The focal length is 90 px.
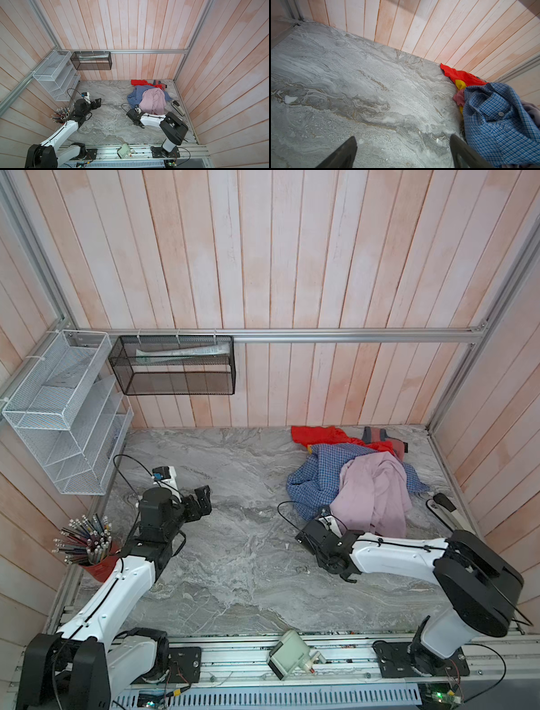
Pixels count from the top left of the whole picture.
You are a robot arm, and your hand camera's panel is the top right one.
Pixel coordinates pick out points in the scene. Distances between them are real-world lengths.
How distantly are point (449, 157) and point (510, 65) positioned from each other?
720 millimetres

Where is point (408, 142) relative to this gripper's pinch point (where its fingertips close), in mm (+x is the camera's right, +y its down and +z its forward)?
(16, 87, 157)

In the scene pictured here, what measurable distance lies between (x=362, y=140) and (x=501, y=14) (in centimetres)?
66.7

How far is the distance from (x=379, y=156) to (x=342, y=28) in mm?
473

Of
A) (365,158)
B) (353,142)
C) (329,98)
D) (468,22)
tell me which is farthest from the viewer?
(468,22)

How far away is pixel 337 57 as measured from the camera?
1.009 ft

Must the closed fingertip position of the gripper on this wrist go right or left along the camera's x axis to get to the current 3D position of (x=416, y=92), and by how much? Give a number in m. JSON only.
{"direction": "right", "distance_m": 0.052}

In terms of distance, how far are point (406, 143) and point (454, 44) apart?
48.5 centimetres

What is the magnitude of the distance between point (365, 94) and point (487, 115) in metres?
0.38

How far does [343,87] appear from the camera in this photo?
10.40 inches

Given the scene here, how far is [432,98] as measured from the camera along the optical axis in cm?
37.0

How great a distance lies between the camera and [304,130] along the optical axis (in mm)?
189

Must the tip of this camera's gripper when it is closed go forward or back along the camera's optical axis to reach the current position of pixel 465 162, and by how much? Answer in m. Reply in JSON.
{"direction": "back", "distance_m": 0.023}

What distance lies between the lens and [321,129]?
0.20 metres

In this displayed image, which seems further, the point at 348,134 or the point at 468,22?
the point at 468,22

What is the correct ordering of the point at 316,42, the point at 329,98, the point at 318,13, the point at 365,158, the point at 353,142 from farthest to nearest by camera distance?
the point at 318,13, the point at 316,42, the point at 329,98, the point at 365,158, the point at 353,142

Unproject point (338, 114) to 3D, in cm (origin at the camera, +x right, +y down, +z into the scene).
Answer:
(-15.3, 6.2, 22.5)

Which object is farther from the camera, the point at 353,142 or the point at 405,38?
the point at 405,38

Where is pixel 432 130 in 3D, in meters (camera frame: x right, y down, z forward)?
(0.094, 0.129, 0.296)

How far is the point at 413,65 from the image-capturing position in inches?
17.25

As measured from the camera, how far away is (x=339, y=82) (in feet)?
0.88

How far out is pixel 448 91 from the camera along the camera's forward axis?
17.01 inches

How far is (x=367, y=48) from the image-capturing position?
1.247 ft

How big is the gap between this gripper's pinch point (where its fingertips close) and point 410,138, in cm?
18.5

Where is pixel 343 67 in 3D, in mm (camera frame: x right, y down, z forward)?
(-187, -55, 295)

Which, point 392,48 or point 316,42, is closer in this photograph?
point 316,42
